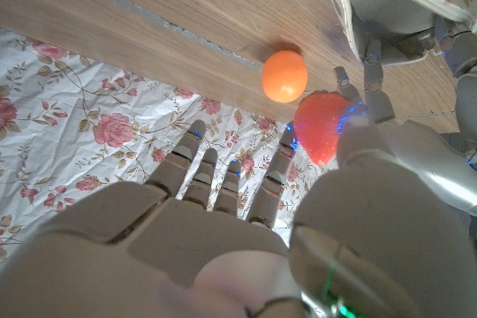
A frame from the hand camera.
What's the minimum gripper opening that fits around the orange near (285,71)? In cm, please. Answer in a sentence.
To fit around the orange near (285,71), the fingers should spread 6.9 cm.
